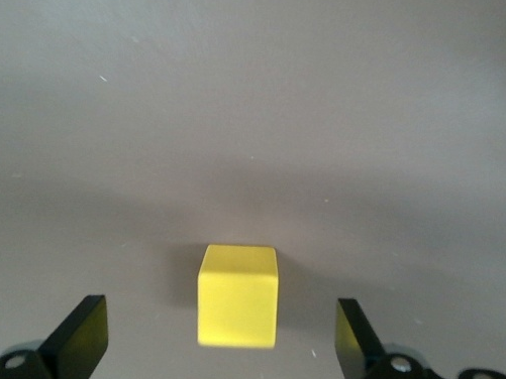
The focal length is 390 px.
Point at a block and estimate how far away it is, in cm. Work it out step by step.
Position in the image: (238, 274)
Endpoints: (235, 347), (239, 245)
Size in the image = √((239 - 235)² + (347 - 245)²) = 102 px
Real size ≈ 6.4 cm
Distance from the camera = focal length · real size / size in the image = 390 · 6.4 / 102 = 24.5 cm
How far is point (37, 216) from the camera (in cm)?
27.4
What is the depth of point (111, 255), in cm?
27.9
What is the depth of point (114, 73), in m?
0.26
